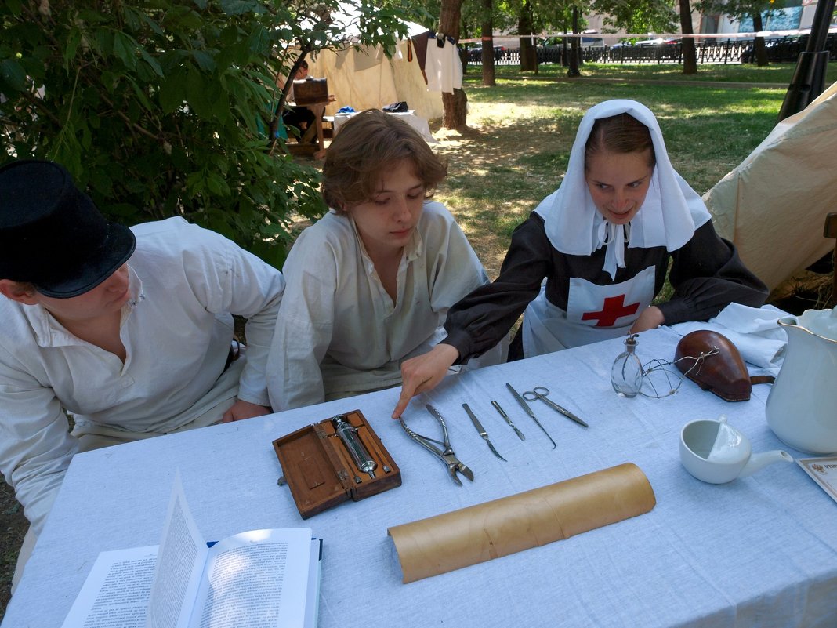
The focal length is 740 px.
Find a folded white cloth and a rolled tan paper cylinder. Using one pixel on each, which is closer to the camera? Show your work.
Folded white cloth: pixel (748, 333), depth ≈ 148.4 cm
Rolled tan paper cylinder: pixel (519, 520), depth ≈ 104.8 cm
Comparison: 104.8 < 148.4
Closer: rolled tan paper cylinder
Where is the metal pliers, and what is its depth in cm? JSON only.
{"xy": [439, 451], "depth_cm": 121.7}
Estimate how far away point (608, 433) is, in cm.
124.5
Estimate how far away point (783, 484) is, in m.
1.12
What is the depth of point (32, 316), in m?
1.40
